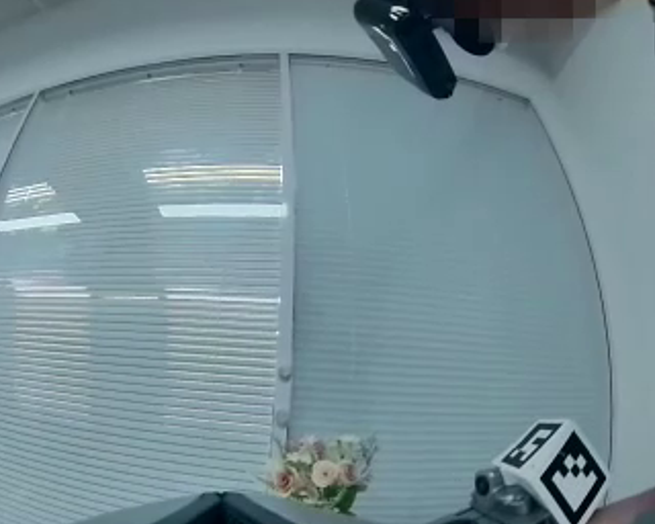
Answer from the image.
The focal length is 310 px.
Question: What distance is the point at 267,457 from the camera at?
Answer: 59.1 centimeters

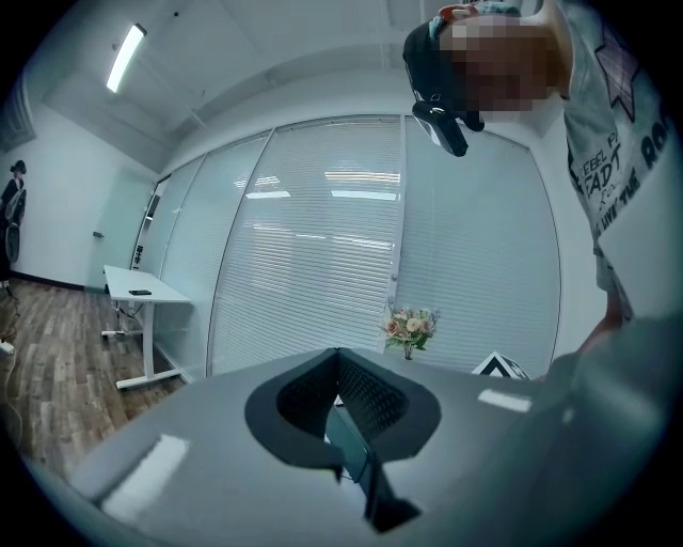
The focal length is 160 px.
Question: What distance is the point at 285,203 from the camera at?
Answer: 94.5 centimeters

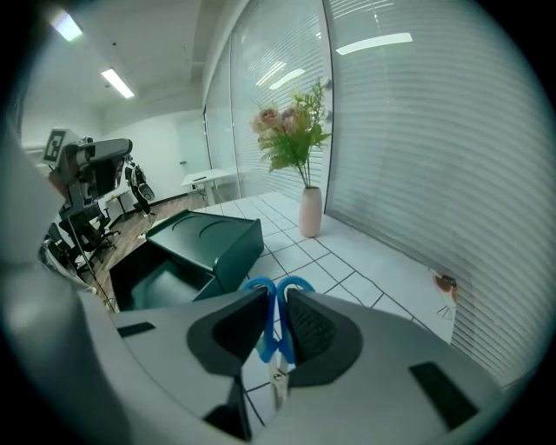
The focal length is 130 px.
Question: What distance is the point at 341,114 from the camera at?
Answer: 30.5 centimeters

